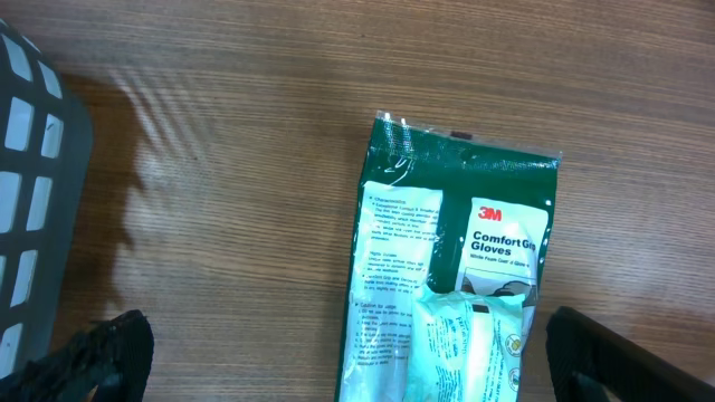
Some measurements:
### quick check: the green plastic glove package at [458, 193] left or right of the tool tip
Options: right | left
right

### Project the fingertip-to-green plastic glove package at [458, 193] vector onto the approach axis: how long is it?
Options: 14.3 cm | 6.9 cm
14.3 cm

